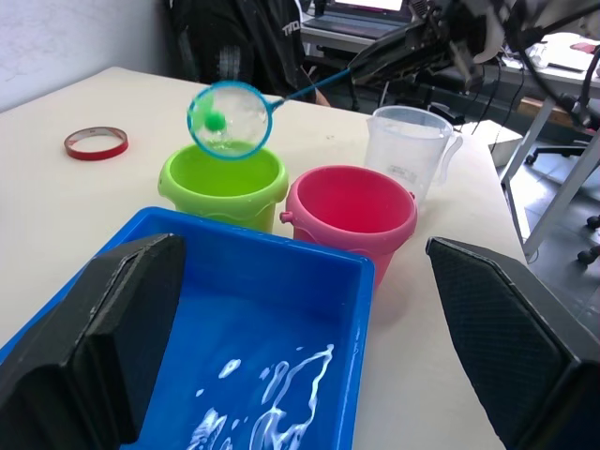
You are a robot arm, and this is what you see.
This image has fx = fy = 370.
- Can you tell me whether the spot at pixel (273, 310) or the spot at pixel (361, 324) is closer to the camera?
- The spot at pixel (361, 324)
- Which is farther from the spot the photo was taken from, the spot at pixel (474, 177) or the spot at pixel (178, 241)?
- The spot at pixel (474, 177)
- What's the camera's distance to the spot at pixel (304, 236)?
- Around 310 millimeters
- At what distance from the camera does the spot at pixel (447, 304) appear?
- Around 93 millimeters
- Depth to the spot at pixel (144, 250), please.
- Around 78 millimeters
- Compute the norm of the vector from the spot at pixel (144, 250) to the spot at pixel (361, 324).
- Around 179 millimeters
